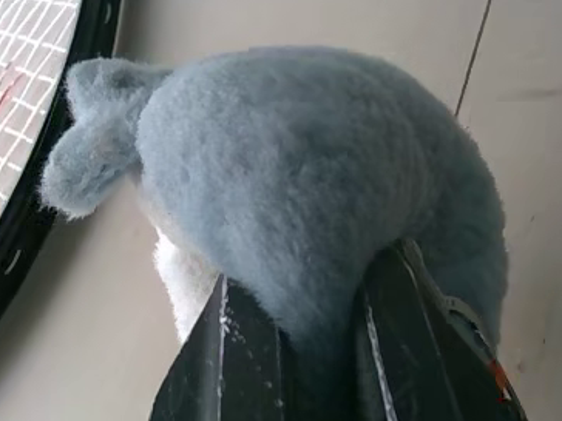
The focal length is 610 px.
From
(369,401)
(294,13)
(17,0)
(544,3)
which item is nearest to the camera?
(369,401)

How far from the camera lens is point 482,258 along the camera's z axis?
102mm

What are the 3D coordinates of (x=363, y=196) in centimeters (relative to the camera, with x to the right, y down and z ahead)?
(1.0, -0.2, 7.2)

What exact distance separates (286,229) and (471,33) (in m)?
0.129

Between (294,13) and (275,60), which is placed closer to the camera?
(275,60)

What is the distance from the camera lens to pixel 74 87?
0.103m

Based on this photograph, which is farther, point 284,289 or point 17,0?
point 17,0

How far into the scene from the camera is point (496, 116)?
6.20 inches

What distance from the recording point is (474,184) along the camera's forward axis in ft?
0.333

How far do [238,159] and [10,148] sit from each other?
20.7 centimetres

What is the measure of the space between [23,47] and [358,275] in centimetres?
26.1

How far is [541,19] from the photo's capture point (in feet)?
0.540

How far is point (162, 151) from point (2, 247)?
0.158 m

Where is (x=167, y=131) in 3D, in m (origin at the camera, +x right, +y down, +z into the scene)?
(-0.014, -0.010, 0.076)

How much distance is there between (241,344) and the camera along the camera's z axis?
2.51 inches

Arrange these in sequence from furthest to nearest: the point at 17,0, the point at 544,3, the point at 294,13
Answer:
the point at 17,0 > the point at 294,13 > the point at 544,3

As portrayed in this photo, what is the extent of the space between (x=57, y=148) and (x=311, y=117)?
0.048 meters

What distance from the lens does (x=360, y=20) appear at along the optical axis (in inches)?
7.67

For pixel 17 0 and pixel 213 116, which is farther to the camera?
pixel 17 0

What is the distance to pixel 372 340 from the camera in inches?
2.52

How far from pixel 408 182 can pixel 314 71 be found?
1.9 centimetres

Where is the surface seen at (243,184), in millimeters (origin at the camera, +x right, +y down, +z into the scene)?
(-4, -3, 70)

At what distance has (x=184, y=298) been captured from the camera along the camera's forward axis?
0.077m
